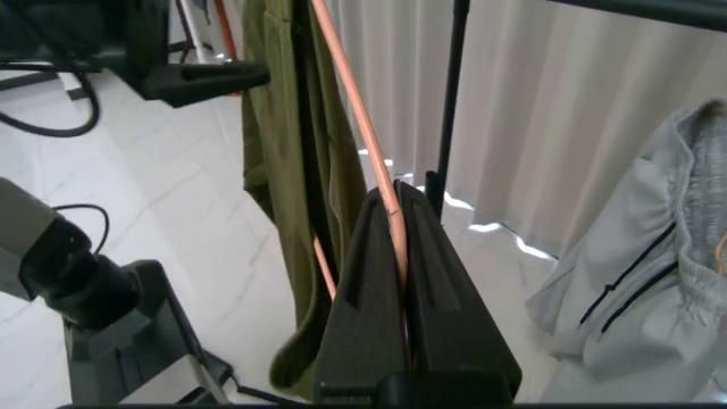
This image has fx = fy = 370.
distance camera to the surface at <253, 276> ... 1.54 meters
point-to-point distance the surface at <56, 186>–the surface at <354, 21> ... 1.93 meters
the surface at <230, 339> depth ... 1.33 meters
